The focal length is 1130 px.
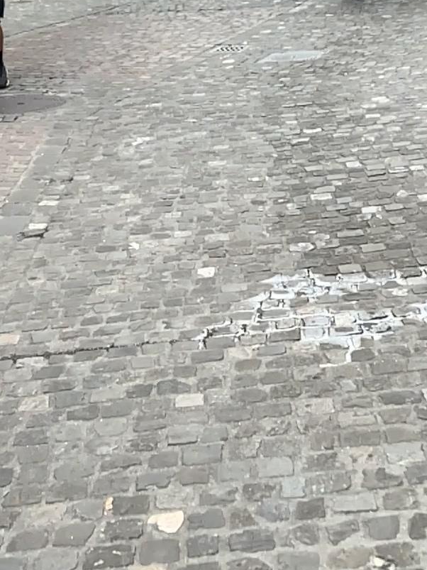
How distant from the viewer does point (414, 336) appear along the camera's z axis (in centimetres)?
343

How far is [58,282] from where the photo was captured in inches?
167

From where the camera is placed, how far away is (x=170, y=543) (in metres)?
2.50

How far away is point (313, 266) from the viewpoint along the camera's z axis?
4.14 metres

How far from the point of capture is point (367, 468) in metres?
2.71

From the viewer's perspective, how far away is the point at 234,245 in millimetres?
4471

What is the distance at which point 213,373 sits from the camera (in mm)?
3349
